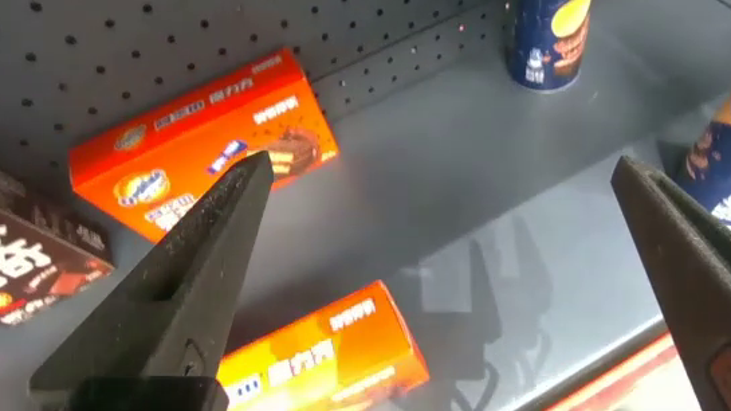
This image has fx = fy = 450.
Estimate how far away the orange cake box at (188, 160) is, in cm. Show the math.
Physical size ≈ 17.0 cm
Edge pixels: (96, 204), (315, 100)
Size in the image = √((315 - 96)² + (204 - 100)²) = 242 px
Depth = focal length · physical size / size in the image = 450 · 17.0 / 242 = 31.6 cm
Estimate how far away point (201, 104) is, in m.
0.316
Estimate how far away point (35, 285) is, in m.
0.332
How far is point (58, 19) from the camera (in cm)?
25.7
